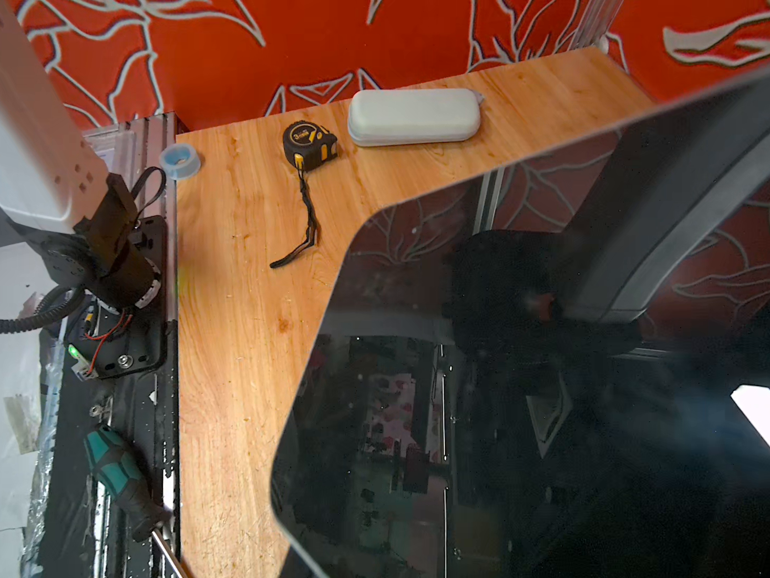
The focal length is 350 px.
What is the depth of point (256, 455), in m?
0.332
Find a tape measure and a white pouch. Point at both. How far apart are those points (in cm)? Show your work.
Tape measure: at (309, 143), depth ~ 47.6 cm
White pouch: at (415, 117), depth ~ 48.0 cm
Difference across the image ~ 14.8 cm
Depth difference = 48.0 - 47.6 = 0.4 cm
Straight-line distance = sqrt(difference across the image**2 + depth difference**2) = sqrt(14.8**2 + 0.4**2) = 14.8 cm
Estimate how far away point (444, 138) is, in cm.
49.5
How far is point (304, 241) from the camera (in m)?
0.444
